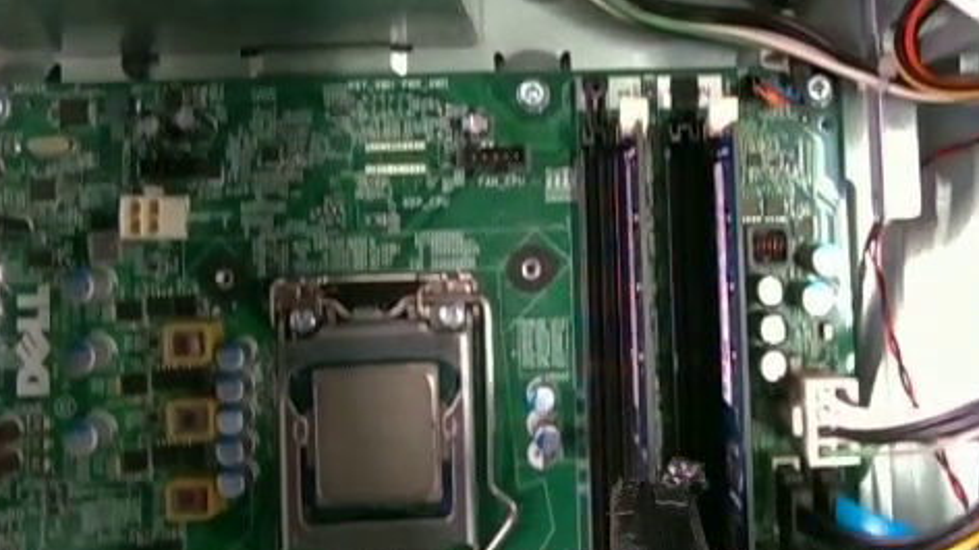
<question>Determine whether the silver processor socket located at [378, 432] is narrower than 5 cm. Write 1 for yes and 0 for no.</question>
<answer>1</answer>
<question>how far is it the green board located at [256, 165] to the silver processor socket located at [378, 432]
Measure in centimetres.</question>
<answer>7.2 cm.</answer>
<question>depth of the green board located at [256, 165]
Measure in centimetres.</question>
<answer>20.3 cm.</answer>
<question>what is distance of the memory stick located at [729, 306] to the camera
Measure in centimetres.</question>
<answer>18.9 cm.</answer>
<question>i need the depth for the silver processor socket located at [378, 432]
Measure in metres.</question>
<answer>0.195 m.</answer>
